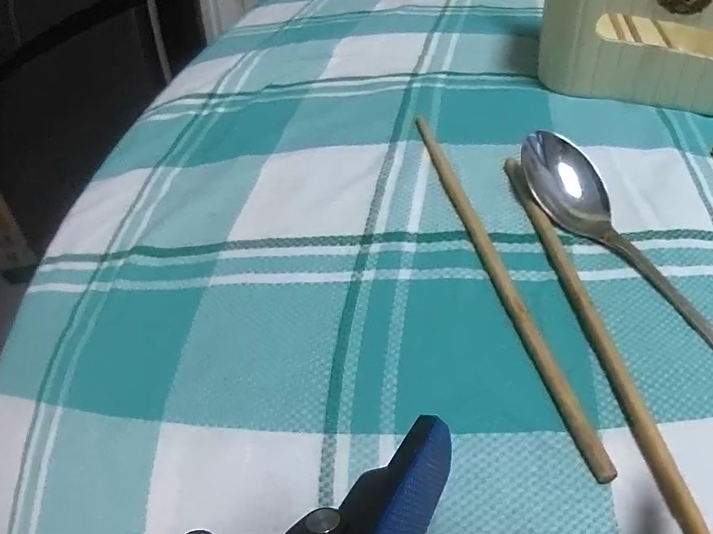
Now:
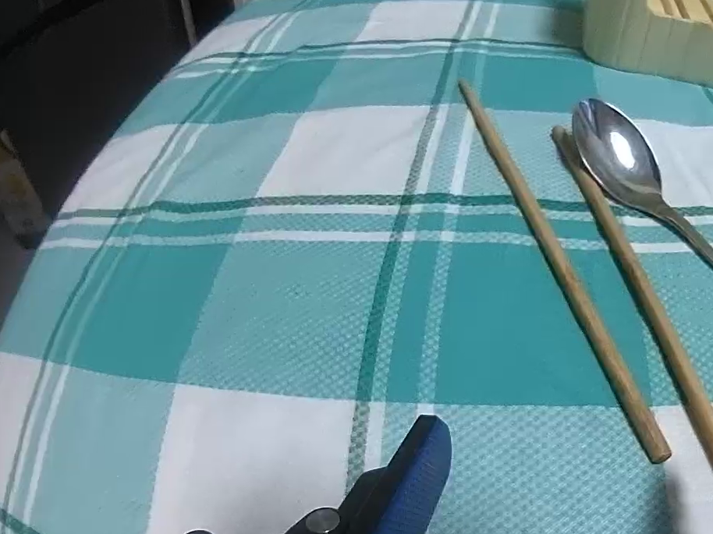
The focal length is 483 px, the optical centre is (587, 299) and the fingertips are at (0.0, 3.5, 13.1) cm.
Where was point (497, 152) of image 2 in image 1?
[451, 188]
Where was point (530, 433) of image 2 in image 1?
[483, 459]
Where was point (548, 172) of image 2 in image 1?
[500, 205]
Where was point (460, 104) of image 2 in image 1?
[417, 140]
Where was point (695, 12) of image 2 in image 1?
[647, 35]
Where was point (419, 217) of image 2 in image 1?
[378, 256]
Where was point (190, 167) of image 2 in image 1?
[166, 212]
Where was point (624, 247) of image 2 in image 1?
[572, 276]
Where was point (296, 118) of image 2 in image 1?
[263, 161]
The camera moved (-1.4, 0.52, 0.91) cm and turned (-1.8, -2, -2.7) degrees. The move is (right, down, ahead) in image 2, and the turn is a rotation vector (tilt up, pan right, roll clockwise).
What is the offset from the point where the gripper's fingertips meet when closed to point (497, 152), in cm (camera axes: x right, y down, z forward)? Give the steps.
Same point in image 1: (451, 188)
Lens distortion: too large to triangulate
Estimated depth ≈ 22.4 cm
Right of the camera ≈ -4.4 cm
Down from the camera ≈ -7.1 cm
Offset = (right, down, depth) - fingertips = (-4.4, -7.1, 22.4) - (0.0, 3.5, 13.1) = (-4.4, -10.6, 9.3) cm
Between the fingers? no
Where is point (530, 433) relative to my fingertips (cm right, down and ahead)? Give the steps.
Same point in image 1: (483, 459)
Lens distortion: too large to triangulate
Estimated depth ≈ 14.6 cm
Right of the camera ≈ -1.8 cm
Down from the camera ≈ 4.2 cm
Offset = (right, down, depth) - fingertips = (-1.8, 4.2, 14.6) - (0.0, 3.5, 13.1) = (-1.8, 0.7, 1.5) cm
Between the fingers? maybe
